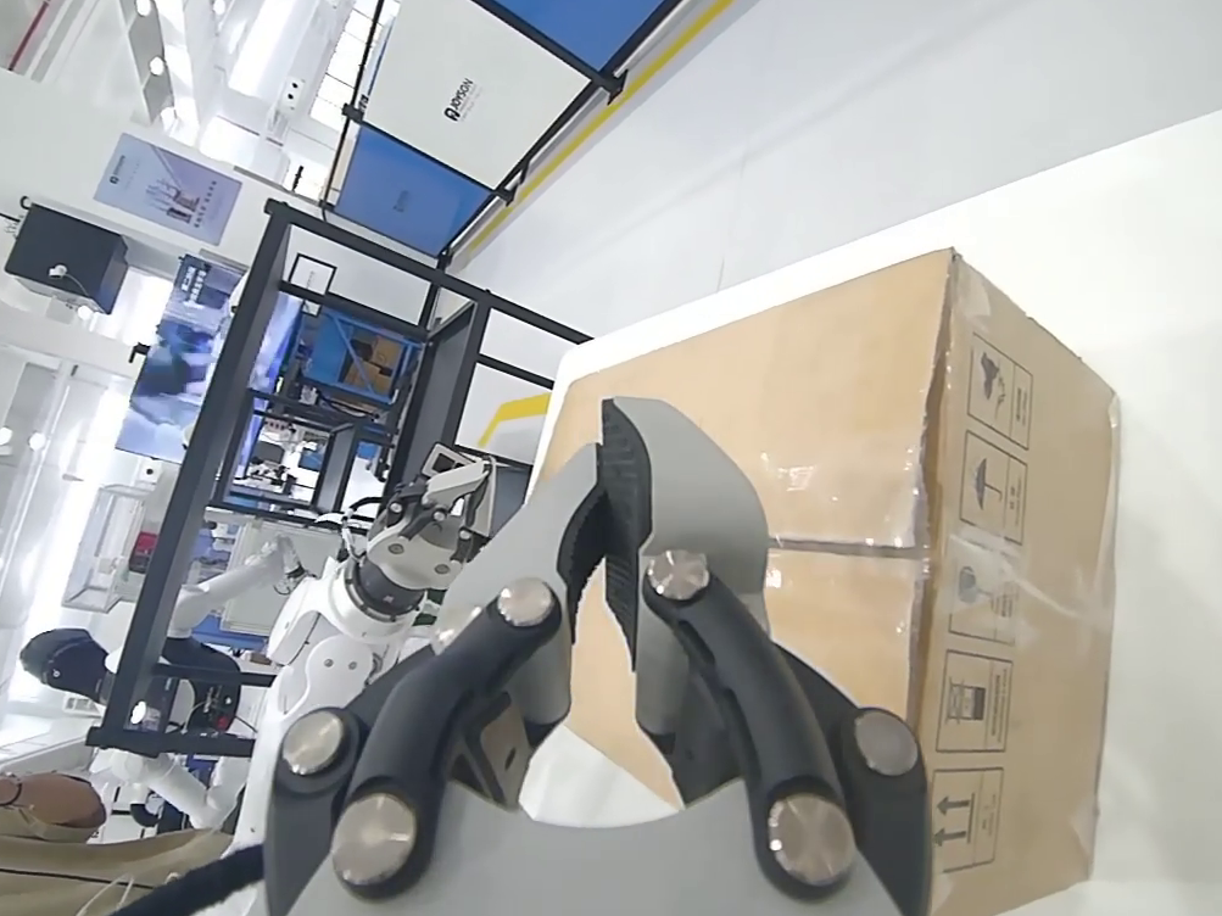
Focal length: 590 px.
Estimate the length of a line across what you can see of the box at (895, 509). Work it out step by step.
Physical size ≈ 27.0 cm
Edge pixels: (737, 319), (1100, 755)
Apparent size = √((1100 − 737)² + (755 − 319)²) = 567 px
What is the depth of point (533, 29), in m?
2.686
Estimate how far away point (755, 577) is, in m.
0.091
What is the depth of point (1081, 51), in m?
0.957
